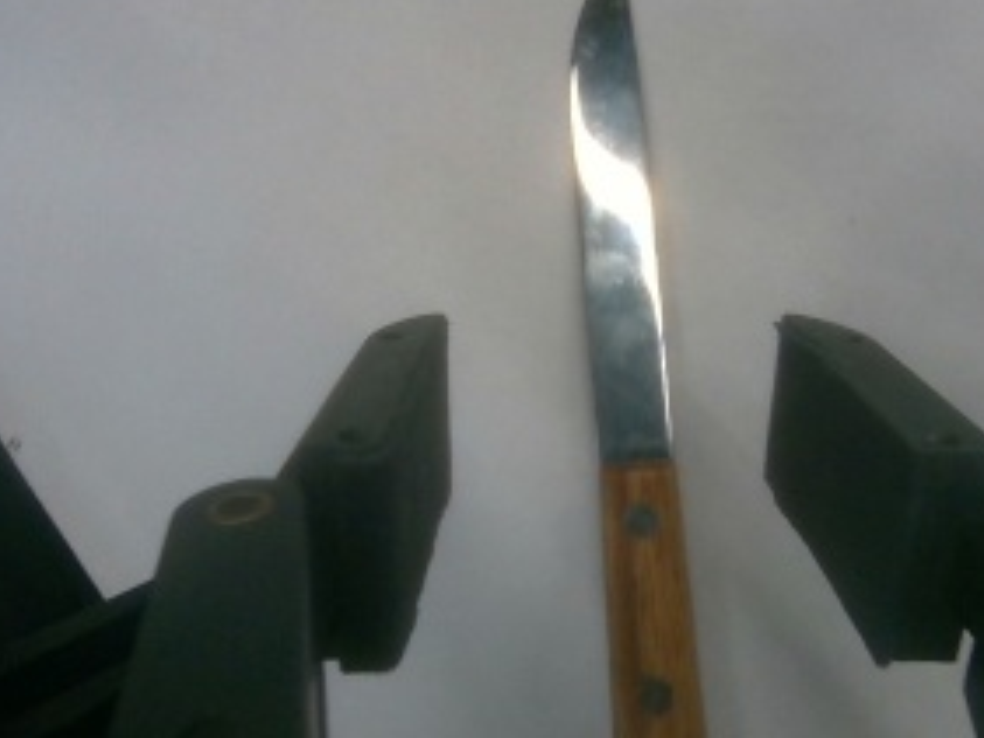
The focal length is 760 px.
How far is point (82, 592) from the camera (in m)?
0.14
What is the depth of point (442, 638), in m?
0.14
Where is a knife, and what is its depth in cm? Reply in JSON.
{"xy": [649, 596], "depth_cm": 12.4}
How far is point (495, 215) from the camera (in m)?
0.15
